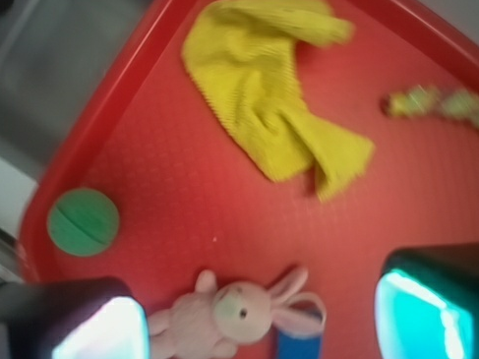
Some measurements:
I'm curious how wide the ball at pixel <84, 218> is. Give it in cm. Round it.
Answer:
4 centimetres
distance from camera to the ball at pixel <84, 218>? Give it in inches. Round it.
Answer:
7 inches
